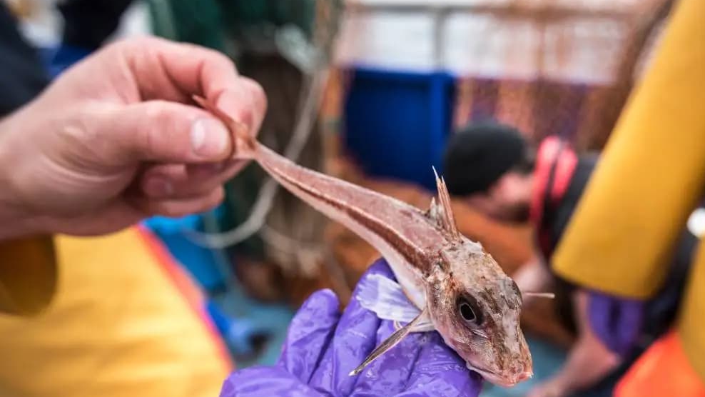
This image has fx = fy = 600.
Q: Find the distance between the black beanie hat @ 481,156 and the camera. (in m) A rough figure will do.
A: 1.48 meters
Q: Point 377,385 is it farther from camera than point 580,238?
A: Nope
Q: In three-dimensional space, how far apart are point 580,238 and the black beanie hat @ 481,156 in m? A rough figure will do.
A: 0.41 meters
